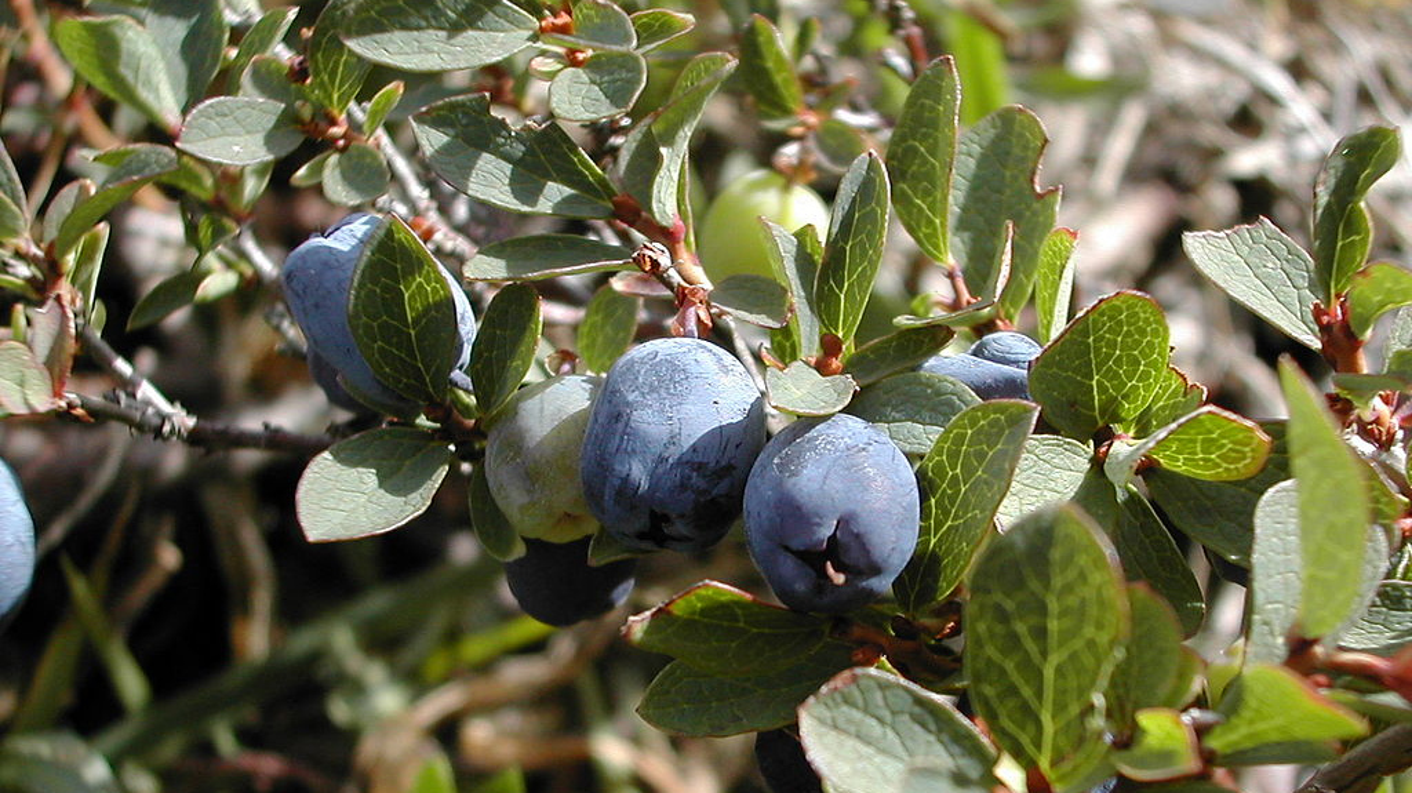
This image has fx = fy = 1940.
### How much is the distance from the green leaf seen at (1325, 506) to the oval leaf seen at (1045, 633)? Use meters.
0.013 meters

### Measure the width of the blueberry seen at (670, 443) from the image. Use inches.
0.4 inches

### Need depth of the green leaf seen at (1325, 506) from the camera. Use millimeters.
81 millimeters

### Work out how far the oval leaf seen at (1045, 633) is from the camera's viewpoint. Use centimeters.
8.3 centimeters

